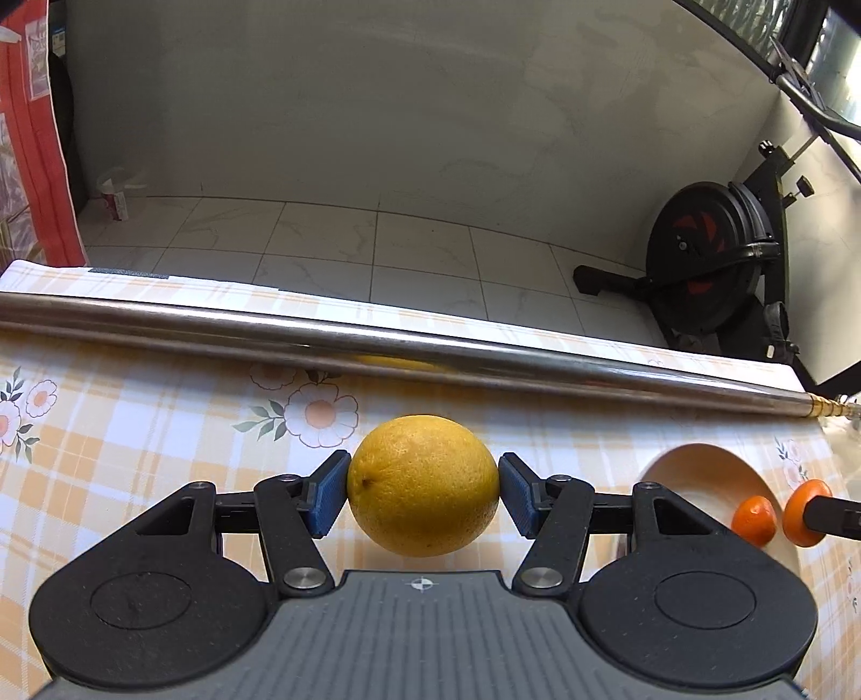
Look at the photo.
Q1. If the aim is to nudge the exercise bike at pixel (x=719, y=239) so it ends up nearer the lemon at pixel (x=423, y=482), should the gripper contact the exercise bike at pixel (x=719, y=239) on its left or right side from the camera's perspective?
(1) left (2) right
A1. (2) right

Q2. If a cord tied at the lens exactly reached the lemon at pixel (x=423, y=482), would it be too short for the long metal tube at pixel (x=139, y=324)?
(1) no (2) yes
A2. (2) yes

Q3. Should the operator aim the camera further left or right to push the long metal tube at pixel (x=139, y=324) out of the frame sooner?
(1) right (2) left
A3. (1) right

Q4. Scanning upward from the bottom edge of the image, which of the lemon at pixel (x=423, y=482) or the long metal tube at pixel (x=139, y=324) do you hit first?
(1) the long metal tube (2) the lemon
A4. (2) the lemon

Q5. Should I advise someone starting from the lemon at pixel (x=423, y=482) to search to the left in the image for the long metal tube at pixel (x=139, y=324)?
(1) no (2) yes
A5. (2) yes

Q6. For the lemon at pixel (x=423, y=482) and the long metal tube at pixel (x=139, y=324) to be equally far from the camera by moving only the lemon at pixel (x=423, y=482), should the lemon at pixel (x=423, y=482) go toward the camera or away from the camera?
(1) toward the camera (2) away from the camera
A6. (2) away from the camera

